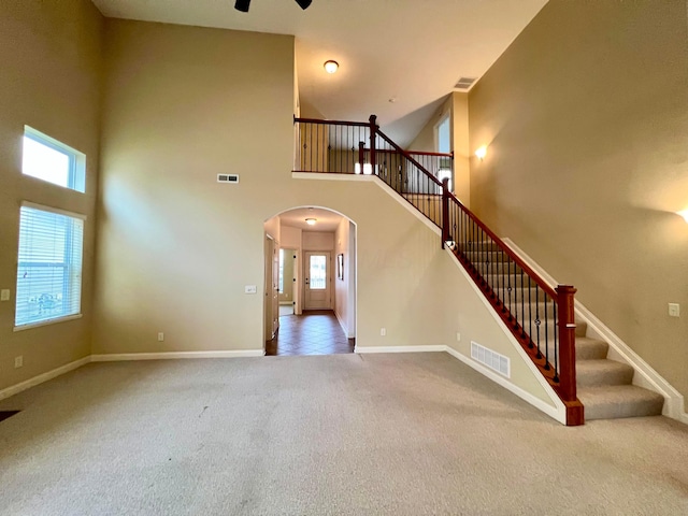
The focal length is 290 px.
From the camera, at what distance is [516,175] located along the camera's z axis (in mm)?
5035

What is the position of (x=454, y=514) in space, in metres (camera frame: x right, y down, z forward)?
(0.63, 1.46, 1.66)

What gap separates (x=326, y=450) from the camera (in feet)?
7.36

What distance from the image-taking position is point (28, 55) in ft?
11.2

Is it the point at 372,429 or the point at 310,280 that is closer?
the point at 372,429

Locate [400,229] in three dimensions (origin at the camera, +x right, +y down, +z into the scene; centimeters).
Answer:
(99, -50, 509)

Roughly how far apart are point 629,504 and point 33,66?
6.82m

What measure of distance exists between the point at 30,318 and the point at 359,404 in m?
4.06

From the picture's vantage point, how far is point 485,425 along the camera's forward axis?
262 centimetres

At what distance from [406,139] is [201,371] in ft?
28.0

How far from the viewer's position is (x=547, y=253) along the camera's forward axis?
14.1 ft

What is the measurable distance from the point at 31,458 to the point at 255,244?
128 inches

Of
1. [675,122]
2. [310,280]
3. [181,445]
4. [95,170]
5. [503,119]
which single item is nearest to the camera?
[181,445]

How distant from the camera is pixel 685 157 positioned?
9.03 feet

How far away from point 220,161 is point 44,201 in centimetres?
225

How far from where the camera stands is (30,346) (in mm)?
3469

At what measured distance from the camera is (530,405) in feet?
9.81

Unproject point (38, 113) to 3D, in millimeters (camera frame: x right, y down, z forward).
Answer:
(-3713, -1755, 3535)

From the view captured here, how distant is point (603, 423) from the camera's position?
2678 millimetres

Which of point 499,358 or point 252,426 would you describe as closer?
point 252,426

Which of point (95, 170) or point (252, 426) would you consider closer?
point (252, 426)

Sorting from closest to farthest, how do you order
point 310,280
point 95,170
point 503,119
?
point 95,170 → point 503,119 → point 310,280

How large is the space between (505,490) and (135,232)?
5423 millimetres
